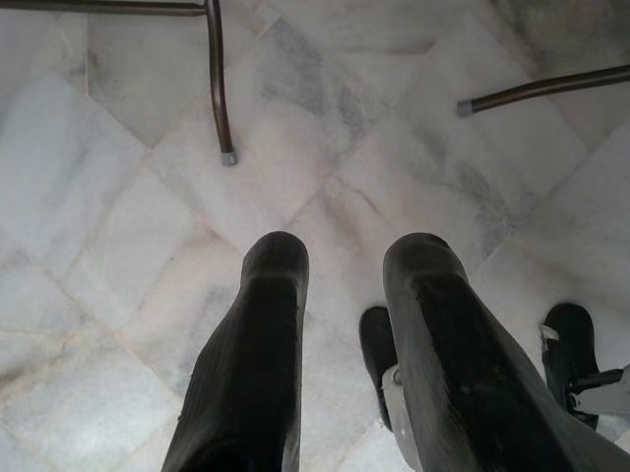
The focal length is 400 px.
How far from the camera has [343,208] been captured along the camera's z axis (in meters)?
0.646

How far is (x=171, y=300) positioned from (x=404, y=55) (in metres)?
0.555

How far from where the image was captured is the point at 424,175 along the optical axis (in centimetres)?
64.1

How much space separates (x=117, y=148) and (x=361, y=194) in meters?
0.423

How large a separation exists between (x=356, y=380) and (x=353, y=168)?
336 mm

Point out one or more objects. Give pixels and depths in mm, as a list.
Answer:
- floor (118, 245): 663 mm

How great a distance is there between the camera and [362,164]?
2.127 ft

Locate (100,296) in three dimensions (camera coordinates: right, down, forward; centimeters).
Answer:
(-36.2, 9.7, 65.9)

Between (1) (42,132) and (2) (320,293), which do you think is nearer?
(2) (320,293)

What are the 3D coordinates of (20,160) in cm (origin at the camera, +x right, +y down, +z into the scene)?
(-52.3, -13.6, 69.1)

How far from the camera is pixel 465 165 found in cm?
63.8

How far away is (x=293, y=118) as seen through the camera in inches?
25.98

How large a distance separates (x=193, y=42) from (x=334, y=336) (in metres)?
0.550

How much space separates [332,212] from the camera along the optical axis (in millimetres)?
647

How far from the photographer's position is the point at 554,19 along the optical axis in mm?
641

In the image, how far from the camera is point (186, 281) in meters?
0.649
